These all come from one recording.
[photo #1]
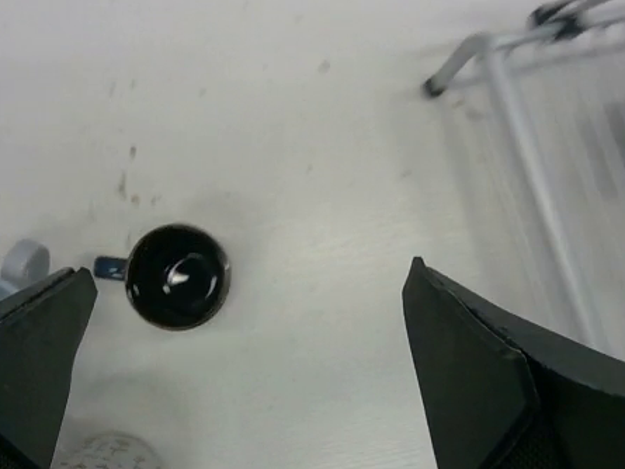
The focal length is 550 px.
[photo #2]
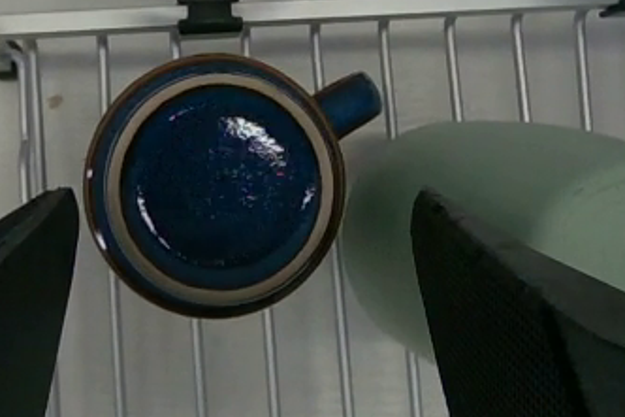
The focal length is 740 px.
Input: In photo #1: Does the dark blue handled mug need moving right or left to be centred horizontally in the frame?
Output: right
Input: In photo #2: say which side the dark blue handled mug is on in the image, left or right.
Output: left
